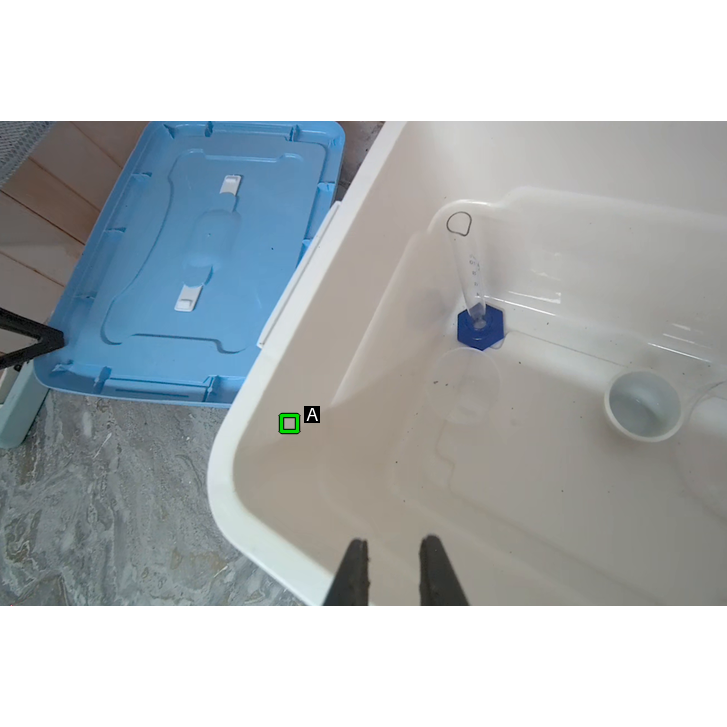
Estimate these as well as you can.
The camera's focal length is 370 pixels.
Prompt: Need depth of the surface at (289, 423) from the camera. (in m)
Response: ~0.190m

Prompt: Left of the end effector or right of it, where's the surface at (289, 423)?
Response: left

